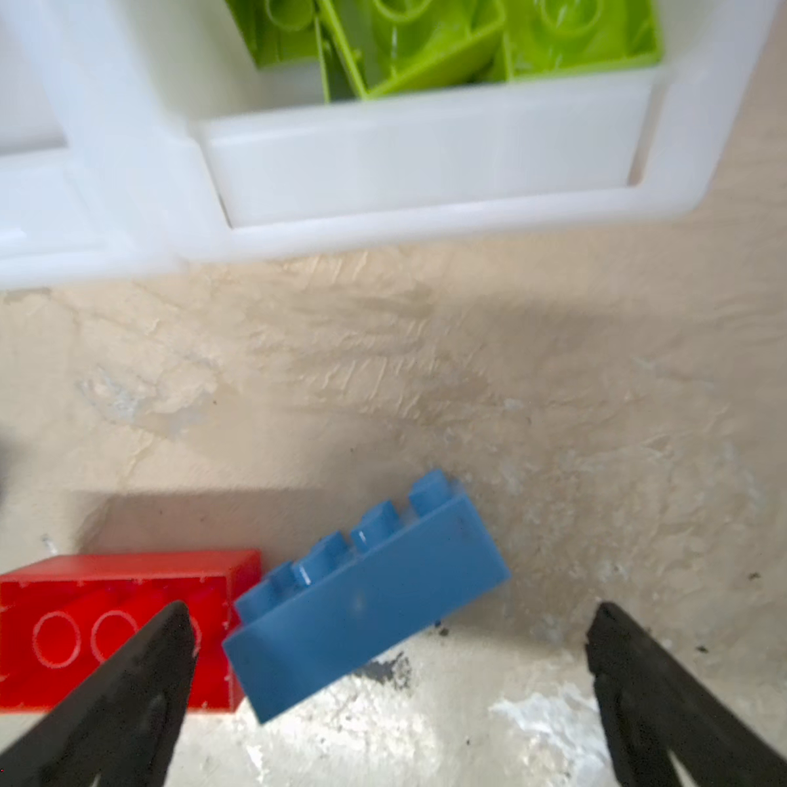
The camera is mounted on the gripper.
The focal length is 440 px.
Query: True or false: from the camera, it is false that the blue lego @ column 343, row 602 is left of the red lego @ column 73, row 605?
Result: true
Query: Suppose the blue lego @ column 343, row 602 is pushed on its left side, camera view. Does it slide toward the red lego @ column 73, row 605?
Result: no
